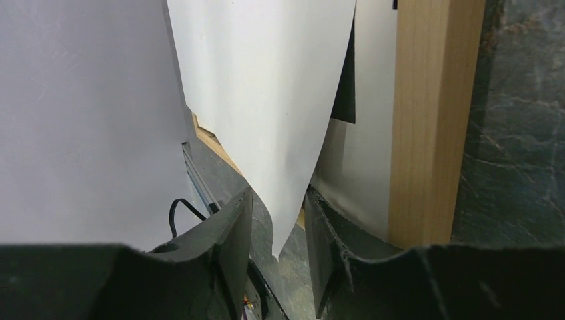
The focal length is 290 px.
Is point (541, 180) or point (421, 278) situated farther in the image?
point (541, 180)

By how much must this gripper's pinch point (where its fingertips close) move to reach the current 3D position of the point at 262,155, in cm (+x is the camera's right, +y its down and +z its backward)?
(-1.1, -2.0, -4.7)

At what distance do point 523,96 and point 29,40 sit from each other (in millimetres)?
596

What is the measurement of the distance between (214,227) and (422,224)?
6.5 centimetres

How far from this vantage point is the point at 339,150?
0.136 m

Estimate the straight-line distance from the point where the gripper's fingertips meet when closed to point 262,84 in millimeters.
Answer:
72

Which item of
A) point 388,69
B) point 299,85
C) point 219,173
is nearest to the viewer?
point 388,69

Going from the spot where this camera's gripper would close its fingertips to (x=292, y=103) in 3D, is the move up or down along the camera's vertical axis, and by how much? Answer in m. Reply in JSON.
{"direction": "up", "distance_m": 0.048}

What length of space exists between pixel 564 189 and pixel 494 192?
0.016m

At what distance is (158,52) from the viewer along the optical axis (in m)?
0.525

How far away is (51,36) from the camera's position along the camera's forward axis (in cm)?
44.4

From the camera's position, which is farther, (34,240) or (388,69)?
(34,240)

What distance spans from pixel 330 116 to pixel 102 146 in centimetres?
55.7

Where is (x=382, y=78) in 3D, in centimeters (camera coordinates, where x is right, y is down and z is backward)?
(3.6, -3.0, -10.4)

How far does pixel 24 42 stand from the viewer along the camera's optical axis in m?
0.433

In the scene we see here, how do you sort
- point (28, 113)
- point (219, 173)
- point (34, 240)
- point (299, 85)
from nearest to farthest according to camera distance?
point (299, 85), point (219, 173), point (28, 113), point (34, 240)

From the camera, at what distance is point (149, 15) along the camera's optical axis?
19.42 inches

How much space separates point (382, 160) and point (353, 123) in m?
0.021

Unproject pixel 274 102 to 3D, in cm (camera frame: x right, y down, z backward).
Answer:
(-0.4, -3.5, -17.1)

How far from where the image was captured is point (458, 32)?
0.071 metres

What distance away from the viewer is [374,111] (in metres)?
0.111

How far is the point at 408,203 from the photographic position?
0.309 feet

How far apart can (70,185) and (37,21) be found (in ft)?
0.945

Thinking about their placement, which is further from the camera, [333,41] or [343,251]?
[333,41]

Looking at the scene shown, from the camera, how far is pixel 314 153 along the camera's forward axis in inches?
5.96

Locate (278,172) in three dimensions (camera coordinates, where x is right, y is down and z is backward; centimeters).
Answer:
(-0.2, 0.7, -18.3)

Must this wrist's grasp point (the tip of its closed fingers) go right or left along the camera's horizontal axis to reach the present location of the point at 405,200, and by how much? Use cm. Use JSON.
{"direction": "right", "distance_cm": 4.3}
